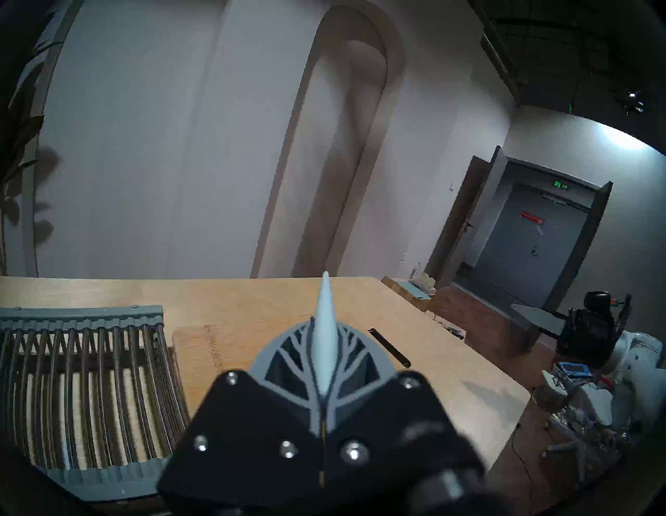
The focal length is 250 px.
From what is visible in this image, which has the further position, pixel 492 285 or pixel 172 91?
pixel 492 285

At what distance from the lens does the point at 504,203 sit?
5080mm

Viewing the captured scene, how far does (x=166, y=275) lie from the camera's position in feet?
5.149

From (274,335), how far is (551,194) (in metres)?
6.173

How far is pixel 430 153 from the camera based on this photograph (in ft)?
7.404

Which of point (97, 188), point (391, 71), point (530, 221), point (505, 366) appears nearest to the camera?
point (97, 188)

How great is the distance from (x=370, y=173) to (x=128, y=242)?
172.2 centimetres

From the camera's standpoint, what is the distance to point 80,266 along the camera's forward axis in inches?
48.72

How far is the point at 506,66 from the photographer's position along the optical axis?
8.614 ft

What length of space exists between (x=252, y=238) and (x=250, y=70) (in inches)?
37.28

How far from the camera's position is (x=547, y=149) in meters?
3.018

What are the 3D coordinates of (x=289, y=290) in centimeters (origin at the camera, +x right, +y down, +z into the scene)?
(-9.4, 8.8, 64.3)

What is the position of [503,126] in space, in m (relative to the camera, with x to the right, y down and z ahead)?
(2.635, -1.918, 3.322)

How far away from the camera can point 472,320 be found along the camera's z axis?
290.8cm

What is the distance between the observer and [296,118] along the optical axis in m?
1.631

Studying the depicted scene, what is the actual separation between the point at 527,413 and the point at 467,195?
9.020 feet

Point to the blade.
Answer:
(326,324)

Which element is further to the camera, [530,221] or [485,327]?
[530,221]
